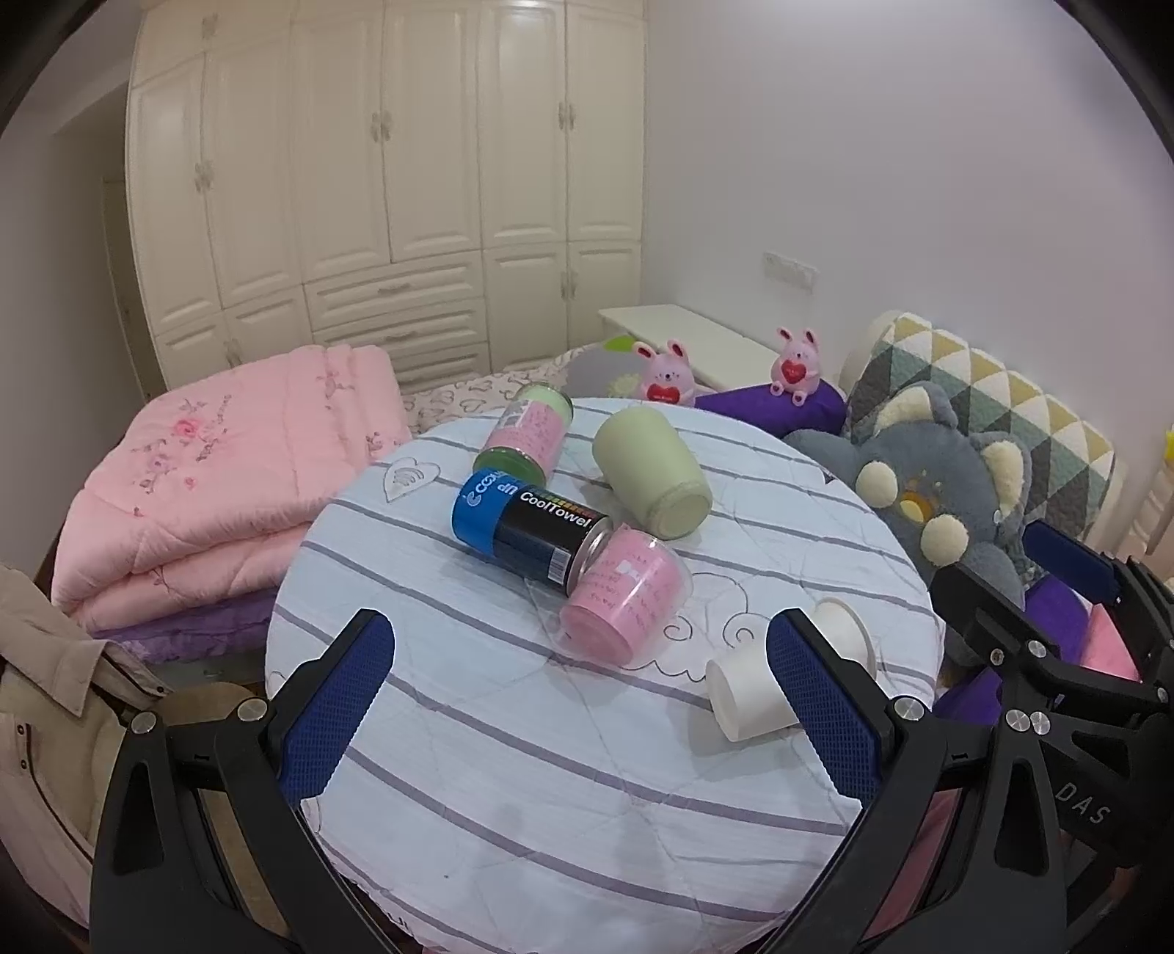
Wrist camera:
Could you tell me the width of the pink-filled jar at [637, 584]? A rough figure will do. Say it as you would aloud.
Answer: six centimetres
The length of the pink-filled jar at [637, 584] is what? A rough figure will do. Say it as you would aloud.
Answer: nine centimetres
Before the grasp: does the blue can fit within a 10 centimetres grip aperture?
Answer: yes
